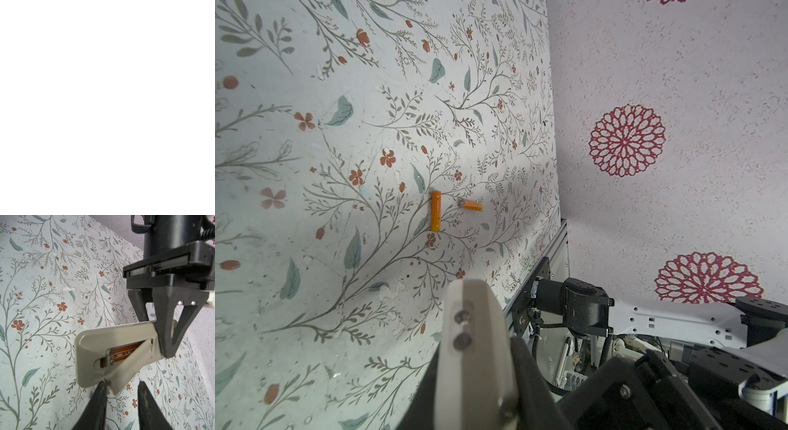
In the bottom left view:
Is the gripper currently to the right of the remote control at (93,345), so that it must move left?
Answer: Yes.
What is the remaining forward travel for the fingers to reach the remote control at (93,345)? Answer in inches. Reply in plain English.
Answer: The remaining forward travel before the fingers are even with the remote control at (93,345) is 0.7 in.
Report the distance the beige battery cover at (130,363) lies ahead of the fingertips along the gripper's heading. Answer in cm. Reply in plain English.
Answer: The forward offset of the beige battery cover at (130,363) from the gripper's fingertips along the gripper's pointing direction is 2.4 cm.
